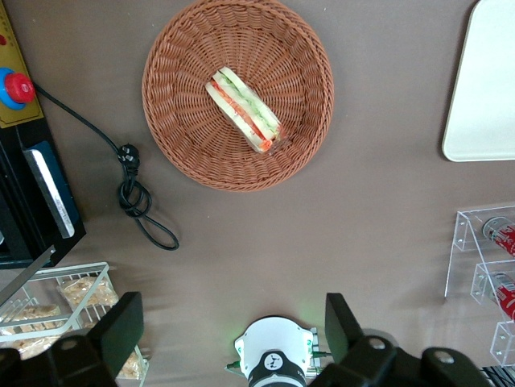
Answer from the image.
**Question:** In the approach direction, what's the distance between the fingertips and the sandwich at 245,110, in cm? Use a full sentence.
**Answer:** Looking down the gripper's axis, the fingertips are behind the sandwich at 245,110 by 30.9 cm.

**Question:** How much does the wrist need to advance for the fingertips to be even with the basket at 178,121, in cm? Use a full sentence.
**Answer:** Measured along the approach axis, the fingertips are short of the basket at 178,121 by 39.1 cm.

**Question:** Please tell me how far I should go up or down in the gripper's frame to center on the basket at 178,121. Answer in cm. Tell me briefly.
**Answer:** Move the gripper 11.9 cm up.

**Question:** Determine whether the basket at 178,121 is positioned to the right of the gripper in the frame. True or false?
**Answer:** False.

